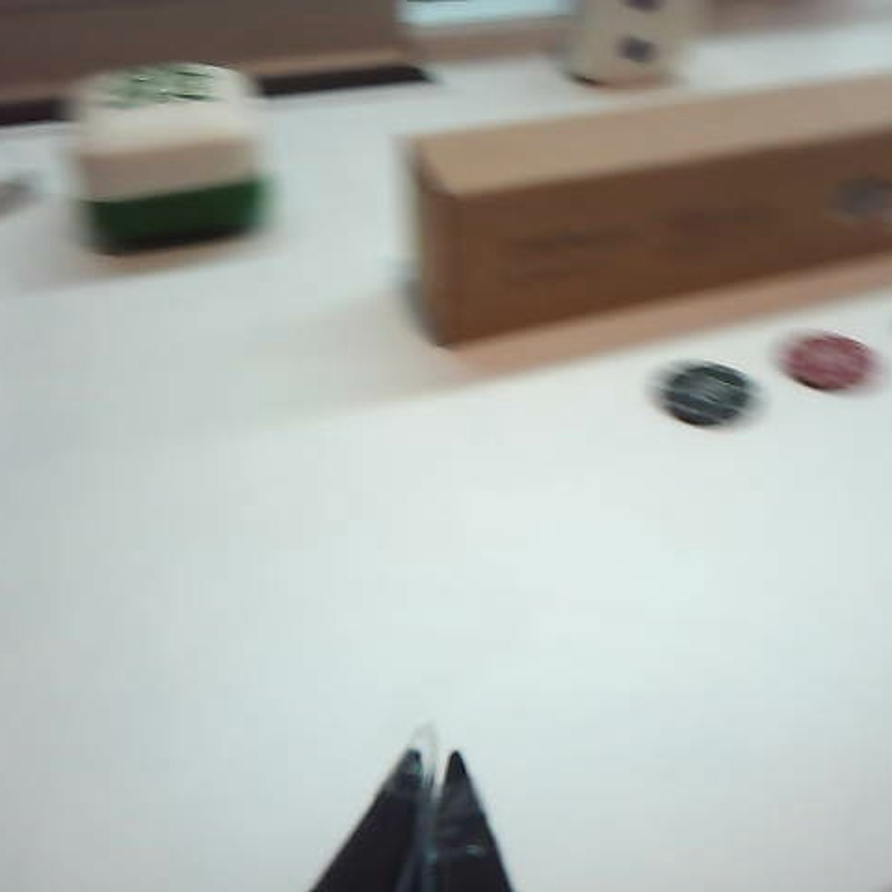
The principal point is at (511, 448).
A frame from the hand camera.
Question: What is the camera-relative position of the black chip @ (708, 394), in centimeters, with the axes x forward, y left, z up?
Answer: (32.5, -7.6, 2.1)

